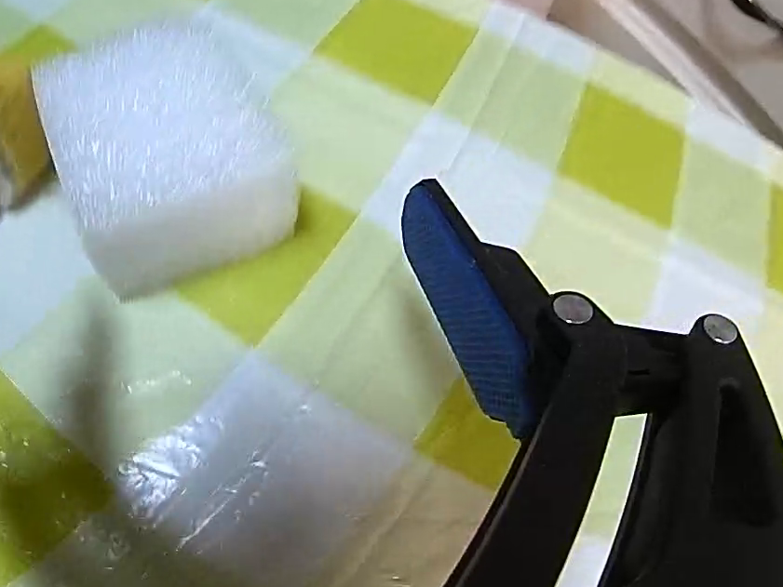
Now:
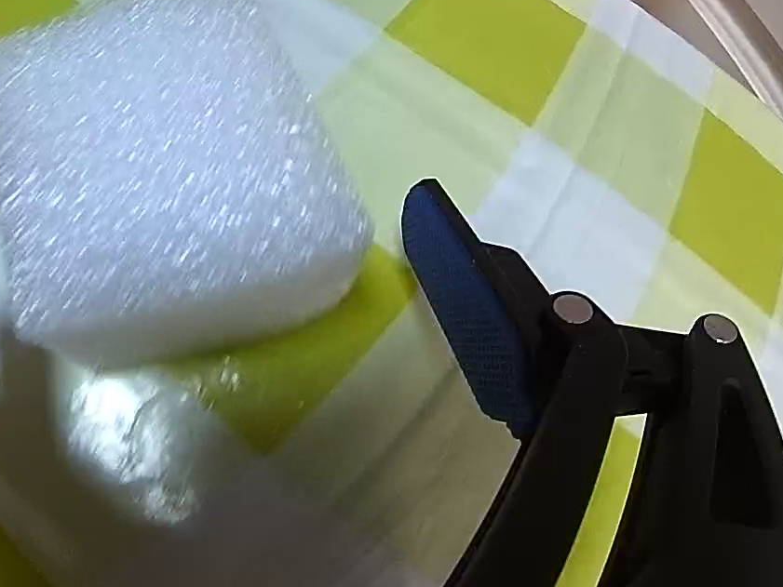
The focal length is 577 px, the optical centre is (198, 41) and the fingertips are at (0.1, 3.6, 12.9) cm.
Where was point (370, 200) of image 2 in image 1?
[306, 164]
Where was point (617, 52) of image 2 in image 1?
[505, 47]
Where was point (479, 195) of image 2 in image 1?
[394, 157]
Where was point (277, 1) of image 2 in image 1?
[231, 35]
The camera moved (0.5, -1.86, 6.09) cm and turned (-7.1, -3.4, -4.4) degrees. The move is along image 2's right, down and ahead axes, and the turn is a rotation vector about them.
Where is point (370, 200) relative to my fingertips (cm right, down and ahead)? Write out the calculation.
Same point in image 1: (306, 164)
Lens distortion: small
Without the rotation = (306, 164) rotated by (7.1, 3.4, 4.4) degrees = (332, 101)
Disparity in y = 101 − 200 = -99 px
Pixels from centre = 101 − 41 = 60 px
Depth = (focal length × move down − pixels from centre × move ahead) ÷ disparity = (577 × (-1.86) − 60 × 6.09) ÷ (-99) = (-1073.22 − 365.4) ÷ (-99) = -1438.62 ÷ (-99) = 14.5 cm
Right of the camera ≈ 4.6 cm
Down from the camera ≈ 4.2 cm
Offset = (right, down, depth) − fingertips = (4.6, 4.2, 14.5) − (0.1, 3.6, 12.9) = (4.5, 0.6, 1.6) cm
Would closing now pinch that exact spot? maybe
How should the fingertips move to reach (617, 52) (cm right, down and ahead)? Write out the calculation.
Same point in image 1: (505, 47)
Lens distortion: too large to triangulate
Depth by eye ≈ 16.4 cm
Right of the camera ≈ 14.8 cm
Down from the camera ≈ 0.4 cm
Offset = (right, down, depth) − fingertips = (14.8, 0.4, 16.4) − (0.1, 3.6, 12.9) = (14.7, -3.2, 3.5) cm
Would closing now pinch that exact spot? no
